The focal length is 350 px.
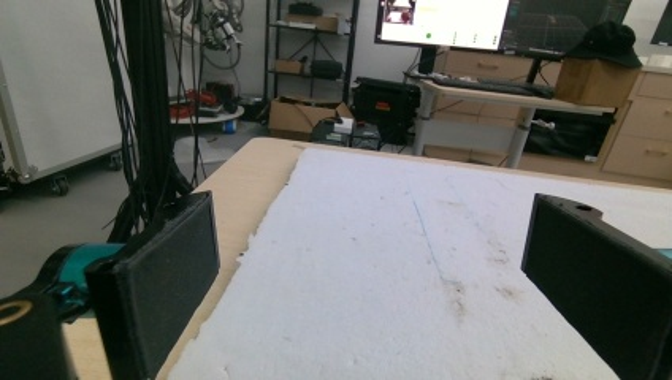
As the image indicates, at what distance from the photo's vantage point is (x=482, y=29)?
1700mm

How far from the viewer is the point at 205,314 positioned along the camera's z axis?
199mm

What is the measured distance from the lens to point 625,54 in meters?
1.443

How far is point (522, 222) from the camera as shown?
1.209 ft

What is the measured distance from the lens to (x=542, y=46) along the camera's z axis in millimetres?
1787

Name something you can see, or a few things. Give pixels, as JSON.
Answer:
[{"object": "board", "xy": [412, 262]}]

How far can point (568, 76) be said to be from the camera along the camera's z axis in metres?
1.527

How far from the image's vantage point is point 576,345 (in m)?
0.209
